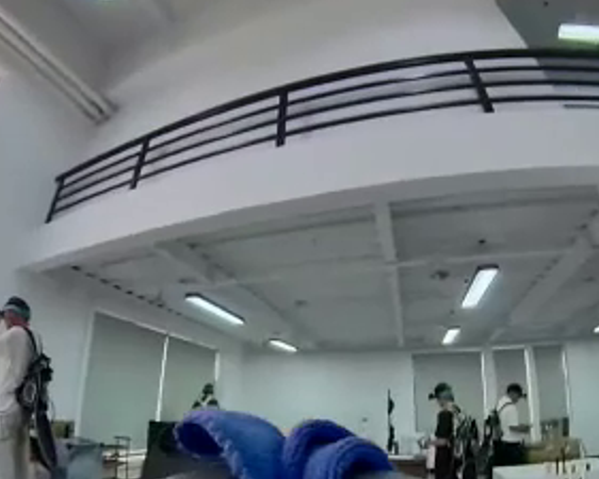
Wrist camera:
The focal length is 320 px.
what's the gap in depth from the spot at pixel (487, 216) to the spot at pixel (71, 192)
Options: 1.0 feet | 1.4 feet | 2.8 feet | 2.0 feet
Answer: 2.8 feet
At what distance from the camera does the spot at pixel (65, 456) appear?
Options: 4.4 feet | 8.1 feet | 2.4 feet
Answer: 8.1 feet
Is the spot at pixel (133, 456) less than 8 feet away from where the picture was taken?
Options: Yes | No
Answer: No
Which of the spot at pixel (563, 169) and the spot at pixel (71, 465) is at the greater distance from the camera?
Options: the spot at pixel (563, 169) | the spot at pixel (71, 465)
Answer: the spot at pixel (71, 465)
